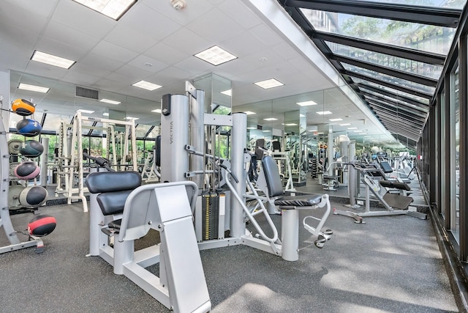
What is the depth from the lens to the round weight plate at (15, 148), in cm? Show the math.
Edge pixels: (15, 139), (15, 155)
True size across the line of sight: about 27.1 cm
Size in the image = 155 - 139 = 16 px
Focal length: about 220 px
Distance from the camera = focal length * true size / size in the image = 220 * 27.1 / 16 = 372.6 cm
